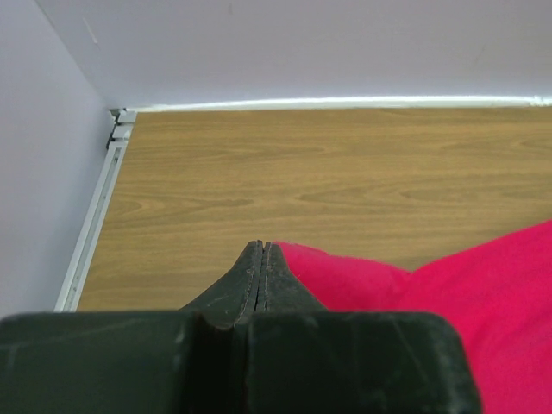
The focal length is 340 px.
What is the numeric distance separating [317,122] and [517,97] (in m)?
0.28

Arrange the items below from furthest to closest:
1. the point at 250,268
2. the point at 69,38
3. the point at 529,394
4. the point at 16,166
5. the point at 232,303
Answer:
the point at 69,38, the point at 16,166, the point at 529,394, the point at 250,268, the point at 232,303

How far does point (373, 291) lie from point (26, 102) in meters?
0.42

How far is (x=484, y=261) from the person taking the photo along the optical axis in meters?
0.34

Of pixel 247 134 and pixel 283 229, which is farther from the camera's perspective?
pixel 247 134

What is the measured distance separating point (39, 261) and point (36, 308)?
0.166 ft

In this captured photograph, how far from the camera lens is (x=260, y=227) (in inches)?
15.02

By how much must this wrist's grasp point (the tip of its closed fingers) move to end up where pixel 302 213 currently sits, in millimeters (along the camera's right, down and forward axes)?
(33, -14, 238)

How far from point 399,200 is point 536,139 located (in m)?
0.20

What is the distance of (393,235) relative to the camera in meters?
0.37

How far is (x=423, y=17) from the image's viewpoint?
0.38 m

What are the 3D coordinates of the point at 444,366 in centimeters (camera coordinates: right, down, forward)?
(1.5, 1.4, 3.1)

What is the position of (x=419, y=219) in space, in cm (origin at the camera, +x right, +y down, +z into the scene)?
(15.8, 0.9, 37.6)

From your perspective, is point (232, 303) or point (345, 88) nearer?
point (232, 303)

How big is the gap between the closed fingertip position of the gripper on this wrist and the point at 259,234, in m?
0.23

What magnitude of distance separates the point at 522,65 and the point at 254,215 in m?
0.39

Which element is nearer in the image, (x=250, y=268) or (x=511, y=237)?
(x=250, y=268)

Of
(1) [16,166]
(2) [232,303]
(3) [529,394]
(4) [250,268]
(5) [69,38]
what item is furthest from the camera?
(5) [69,38]

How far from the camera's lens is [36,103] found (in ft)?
1.22

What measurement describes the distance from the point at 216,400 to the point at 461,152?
17.64 inches

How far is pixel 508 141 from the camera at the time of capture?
0.42m

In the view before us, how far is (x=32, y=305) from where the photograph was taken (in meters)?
0.36

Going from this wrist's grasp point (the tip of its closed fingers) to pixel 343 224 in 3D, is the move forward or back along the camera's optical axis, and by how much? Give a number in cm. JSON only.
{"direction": "forward", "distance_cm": 22.9}

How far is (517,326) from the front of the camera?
312 millimetres

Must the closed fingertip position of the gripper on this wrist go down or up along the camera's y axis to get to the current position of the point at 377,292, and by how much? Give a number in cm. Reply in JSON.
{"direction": "down", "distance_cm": 6.6}

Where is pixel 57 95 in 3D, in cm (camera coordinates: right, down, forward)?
(-26.7, -14.1, 40.4)

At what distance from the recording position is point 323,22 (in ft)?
1.26
